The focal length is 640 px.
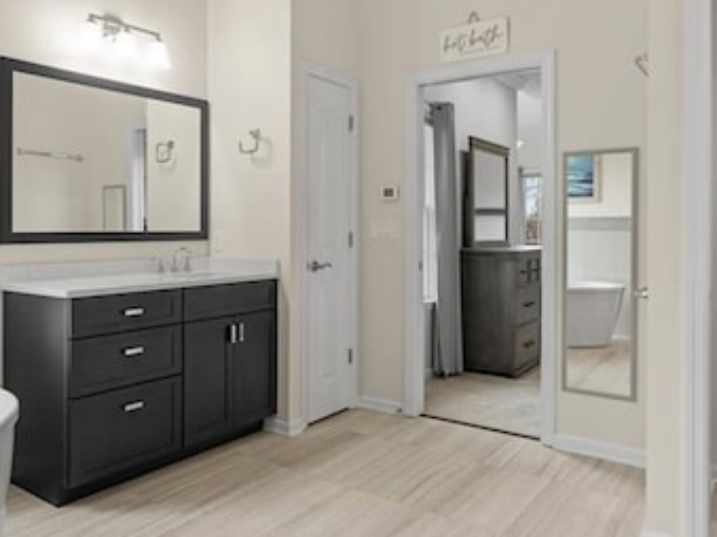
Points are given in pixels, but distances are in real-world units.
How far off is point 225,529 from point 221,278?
1241 mm

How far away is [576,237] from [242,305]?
1789mm

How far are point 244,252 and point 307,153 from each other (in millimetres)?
687

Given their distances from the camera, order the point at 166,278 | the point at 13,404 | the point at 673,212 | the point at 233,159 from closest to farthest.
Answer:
the point at 13,404, the point at 673,212, the point at 166,278, the point at 233,159

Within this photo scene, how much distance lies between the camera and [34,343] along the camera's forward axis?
8.63 feet

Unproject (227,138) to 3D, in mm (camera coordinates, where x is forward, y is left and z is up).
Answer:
(3689, 785, 775)

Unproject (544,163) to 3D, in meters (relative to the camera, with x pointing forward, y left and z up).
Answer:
(3.57, -0.97, 0.57)

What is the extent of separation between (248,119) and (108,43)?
2.86ft

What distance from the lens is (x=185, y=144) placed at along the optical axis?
3.59 meters

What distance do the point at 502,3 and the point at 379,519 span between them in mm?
2809

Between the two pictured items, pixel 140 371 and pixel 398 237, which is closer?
pixel 140 371

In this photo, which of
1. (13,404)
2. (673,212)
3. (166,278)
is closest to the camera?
(13,404)

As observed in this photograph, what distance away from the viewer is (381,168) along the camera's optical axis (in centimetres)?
410

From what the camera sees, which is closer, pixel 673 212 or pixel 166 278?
pixel 673 212

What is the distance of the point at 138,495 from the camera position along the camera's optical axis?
2715 millimetres

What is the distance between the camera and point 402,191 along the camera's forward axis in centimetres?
404

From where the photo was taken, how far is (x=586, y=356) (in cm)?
360

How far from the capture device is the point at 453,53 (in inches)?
151

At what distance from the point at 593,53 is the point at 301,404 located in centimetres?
245

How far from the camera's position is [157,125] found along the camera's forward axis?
343 centimetres

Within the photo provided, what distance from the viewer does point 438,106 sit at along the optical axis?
193 inches

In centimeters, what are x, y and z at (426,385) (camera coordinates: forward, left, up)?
(482, -46, -84)

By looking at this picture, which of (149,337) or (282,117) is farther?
(282,117)
